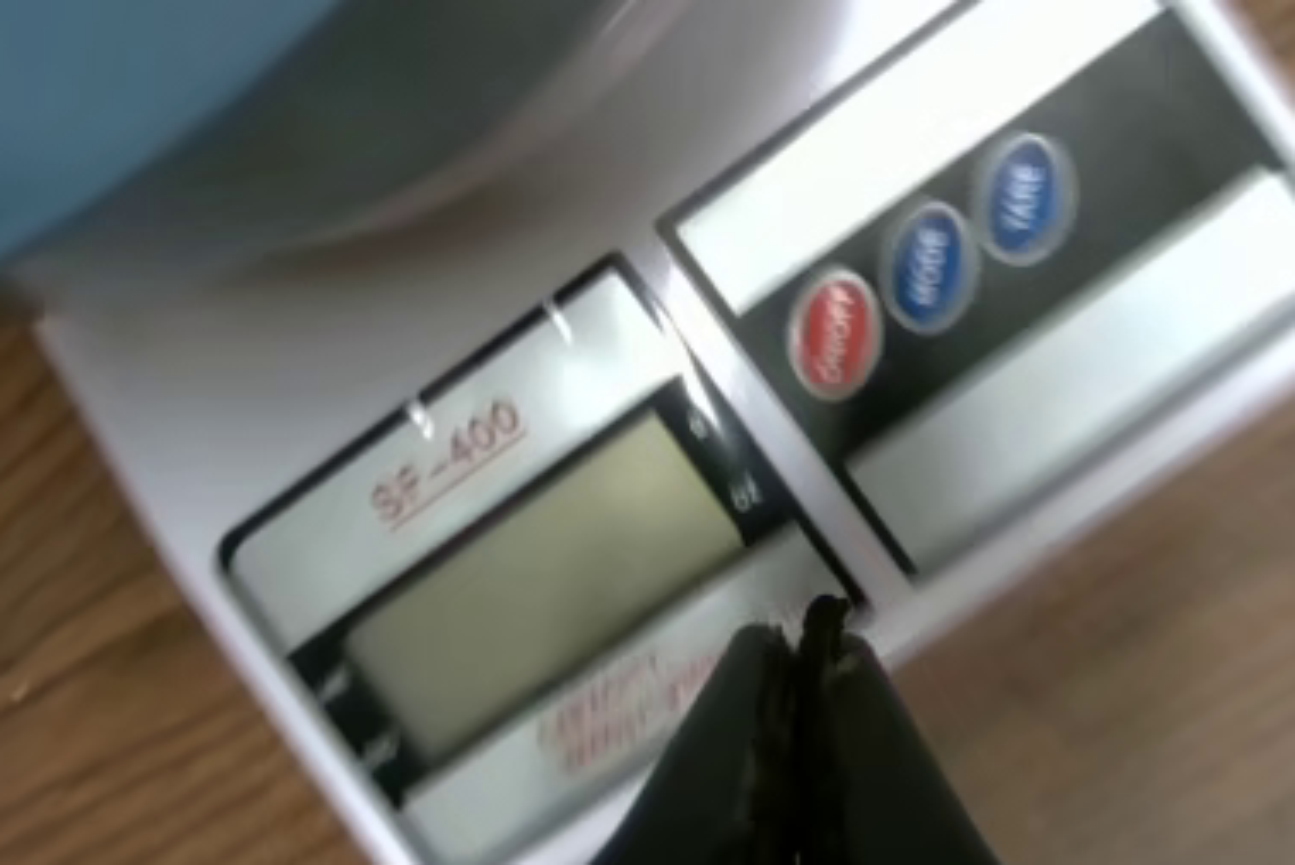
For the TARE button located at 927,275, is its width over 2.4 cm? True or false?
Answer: false
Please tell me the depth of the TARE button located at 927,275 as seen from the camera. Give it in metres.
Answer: 0.137 m
